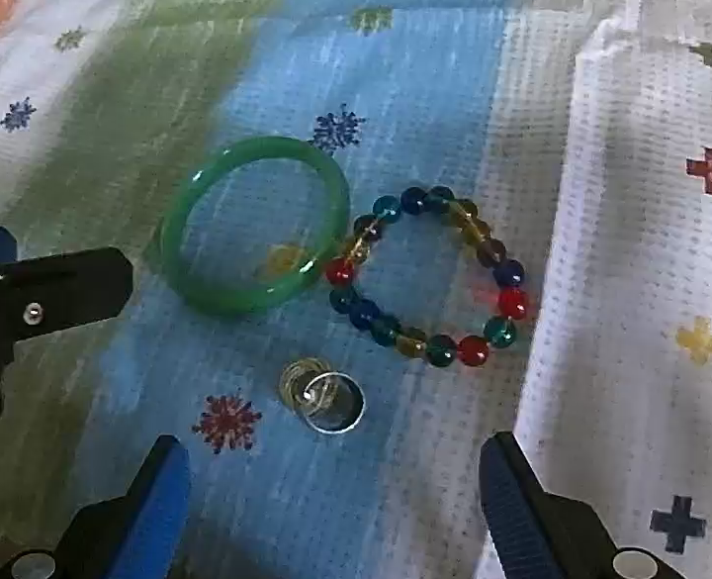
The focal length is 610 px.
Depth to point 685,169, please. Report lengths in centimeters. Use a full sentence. From the viewpoint of this photo, point 685,169 is 18.4 cm away.
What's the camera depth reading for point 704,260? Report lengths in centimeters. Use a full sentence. From the lens, point 704,260 is about 17.2 cm away.
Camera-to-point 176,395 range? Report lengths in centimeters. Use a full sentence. From the viewpoint of this photo, point 176,395 is 20.1 cm away.
